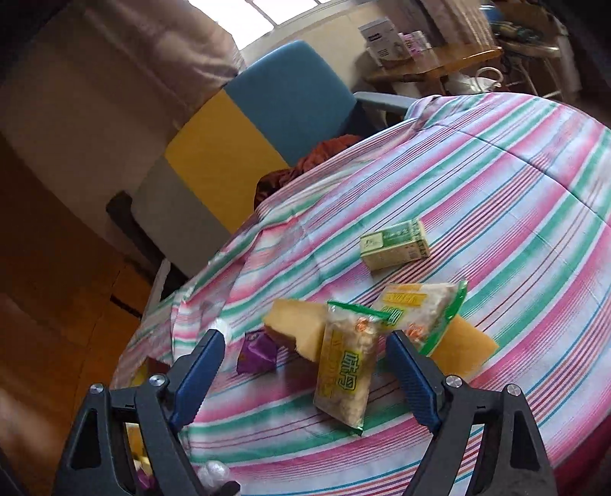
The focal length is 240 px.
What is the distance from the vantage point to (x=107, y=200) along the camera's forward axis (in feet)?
3.31

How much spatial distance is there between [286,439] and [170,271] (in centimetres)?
110.6

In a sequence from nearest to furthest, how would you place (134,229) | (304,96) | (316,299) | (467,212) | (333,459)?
(333,459), (467,212), (316,299), (304,96), (134,229)

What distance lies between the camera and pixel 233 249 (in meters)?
0.41

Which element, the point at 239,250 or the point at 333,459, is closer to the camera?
the point at 333,459

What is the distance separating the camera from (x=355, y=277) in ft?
0.87

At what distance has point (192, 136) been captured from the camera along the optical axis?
761mm

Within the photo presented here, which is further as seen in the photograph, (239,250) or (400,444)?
(239,250)

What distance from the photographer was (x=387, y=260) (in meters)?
0.24

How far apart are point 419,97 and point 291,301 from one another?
4.121ft

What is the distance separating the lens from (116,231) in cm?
116.5

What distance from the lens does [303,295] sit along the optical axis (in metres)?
0.30

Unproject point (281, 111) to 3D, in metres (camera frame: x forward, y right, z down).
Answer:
(0.721, -0.082, -0.567)

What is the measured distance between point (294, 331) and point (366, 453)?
0.13 meters

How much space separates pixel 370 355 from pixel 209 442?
0.25 m

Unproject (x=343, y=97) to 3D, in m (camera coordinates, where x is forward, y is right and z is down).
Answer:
(0.690, 0.146, -0.626)

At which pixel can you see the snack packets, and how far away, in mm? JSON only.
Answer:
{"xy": [345, 366], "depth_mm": 168}

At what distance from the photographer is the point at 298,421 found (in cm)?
19.7
